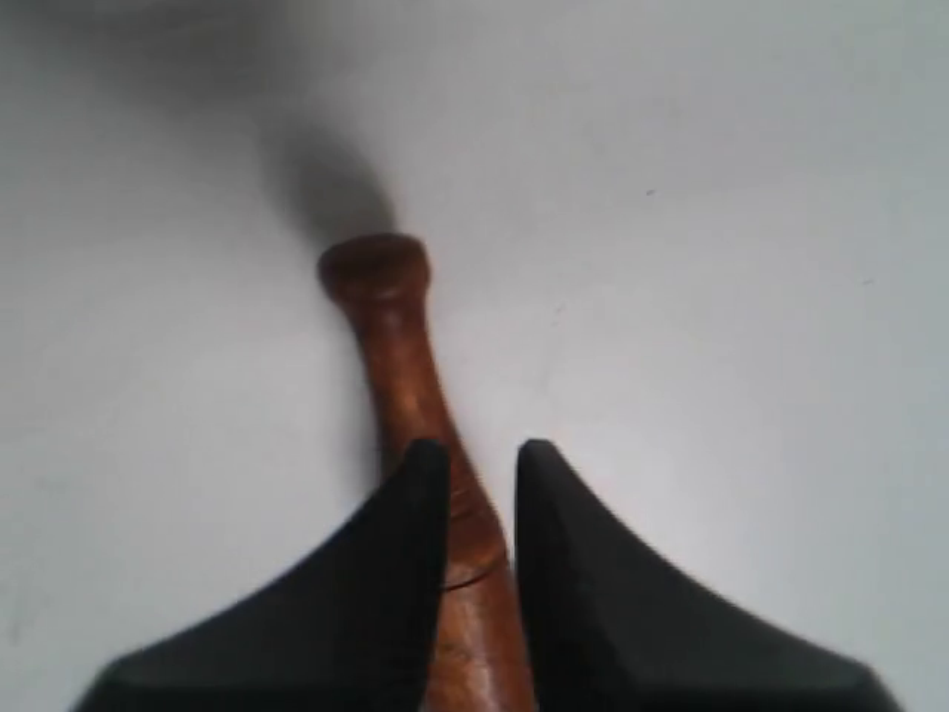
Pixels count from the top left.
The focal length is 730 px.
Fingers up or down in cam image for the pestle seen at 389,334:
Up
